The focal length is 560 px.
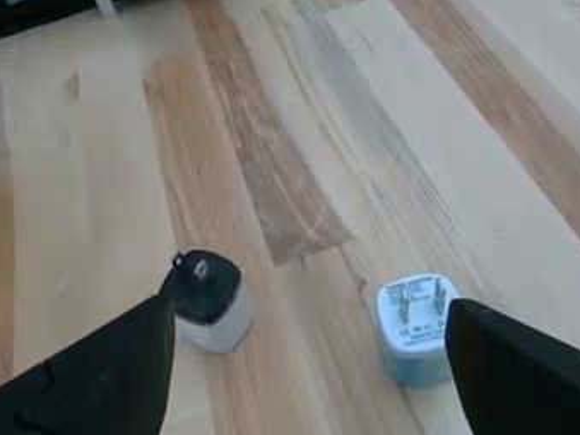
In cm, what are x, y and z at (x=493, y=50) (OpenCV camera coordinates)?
(12.0, -9.8, 33.5)

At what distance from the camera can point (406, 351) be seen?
19.6 cm

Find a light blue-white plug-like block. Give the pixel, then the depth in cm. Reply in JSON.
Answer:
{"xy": [413, 326], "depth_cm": 20.0}

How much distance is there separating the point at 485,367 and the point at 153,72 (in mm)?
332

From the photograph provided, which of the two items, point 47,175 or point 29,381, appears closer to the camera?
point 29,381

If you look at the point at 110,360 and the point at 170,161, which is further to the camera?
the point at 170,161

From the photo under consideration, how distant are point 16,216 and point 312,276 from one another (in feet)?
0.583

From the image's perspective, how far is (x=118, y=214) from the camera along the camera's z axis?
301 millimetres

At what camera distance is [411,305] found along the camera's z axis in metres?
0.205

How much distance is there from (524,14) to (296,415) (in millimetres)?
280

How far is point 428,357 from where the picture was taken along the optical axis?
198 millimetres

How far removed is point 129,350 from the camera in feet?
0.259

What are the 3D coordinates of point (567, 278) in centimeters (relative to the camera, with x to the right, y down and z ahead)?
(11.7, 2.6, 24.0)

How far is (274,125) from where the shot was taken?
1.063 feet

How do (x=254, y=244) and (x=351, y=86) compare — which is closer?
(x=254, y=244)

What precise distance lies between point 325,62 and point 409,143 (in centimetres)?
8.9

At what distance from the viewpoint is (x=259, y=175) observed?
0.302 meters

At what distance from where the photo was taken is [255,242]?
0.276 meters
